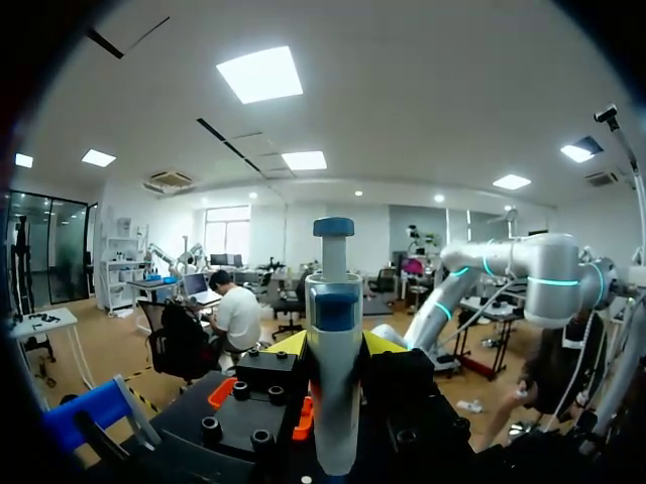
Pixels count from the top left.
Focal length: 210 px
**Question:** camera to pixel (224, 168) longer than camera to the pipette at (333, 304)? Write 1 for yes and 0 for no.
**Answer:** 1

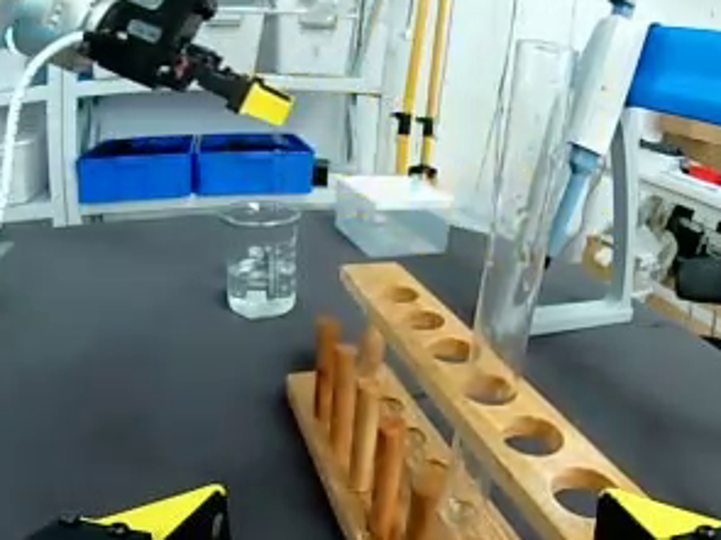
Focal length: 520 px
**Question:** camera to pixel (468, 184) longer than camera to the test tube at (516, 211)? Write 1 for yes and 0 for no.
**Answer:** 1

